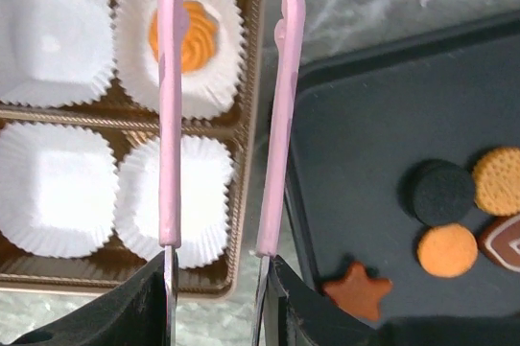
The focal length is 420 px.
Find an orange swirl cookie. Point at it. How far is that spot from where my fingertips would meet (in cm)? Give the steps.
Where the fingertips would meet: at (220, 261), depth ≈ 14.9 cm
Orange swirl cookie: at (508, 174), depth ≈ 28.8 cm
Ahead = object depth − fingertip depth = 28.8 − 14.9 = 13.9 cm
Right of the fingertips ≈ 19.5 cm
Down from the fingertips ≈ -4.3 cm
Straight-line distance = √(ahead² + right² + down²) = √(13.9² + 19.5² + (-4.3)²) = 24.3 cm
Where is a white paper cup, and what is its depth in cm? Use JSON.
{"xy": [44, 45], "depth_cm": 25.1}
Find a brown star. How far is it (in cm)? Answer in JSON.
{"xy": [357, 291], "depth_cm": 30.2}
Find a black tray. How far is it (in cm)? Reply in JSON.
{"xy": [515, 79], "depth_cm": 28.5}
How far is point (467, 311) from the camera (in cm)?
32.7
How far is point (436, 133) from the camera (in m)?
0.291
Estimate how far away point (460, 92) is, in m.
0.285
